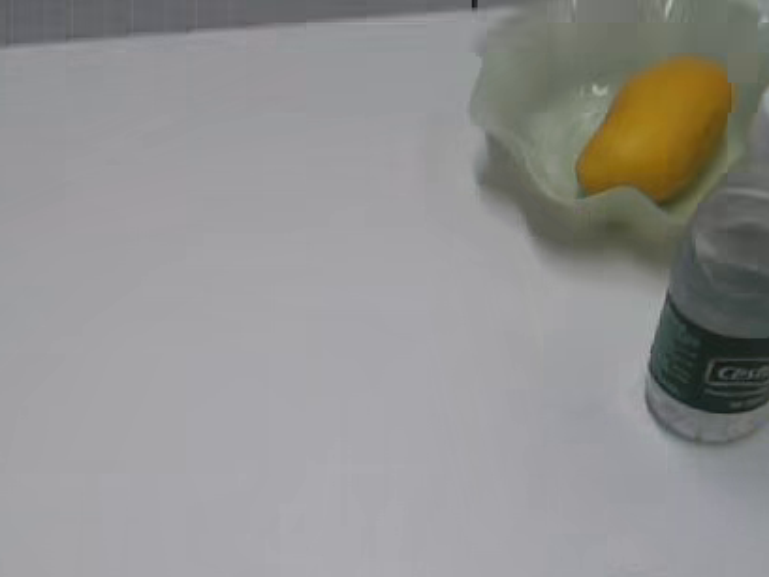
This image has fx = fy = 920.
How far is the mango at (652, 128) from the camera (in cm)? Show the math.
Physical span ≈ 6.2 cm
Endpoints: (613, 105), (706, 161)
Span in the image = √((706 − 613)² + (161 − 105)²) = 109 px
Distance from the camera = focal length × physical span ÷ span in the image = 920 × 6.2 ÷ 109 = 52.3 cm
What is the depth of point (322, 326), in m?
0.487
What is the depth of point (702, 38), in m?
0.585
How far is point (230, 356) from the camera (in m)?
0.475
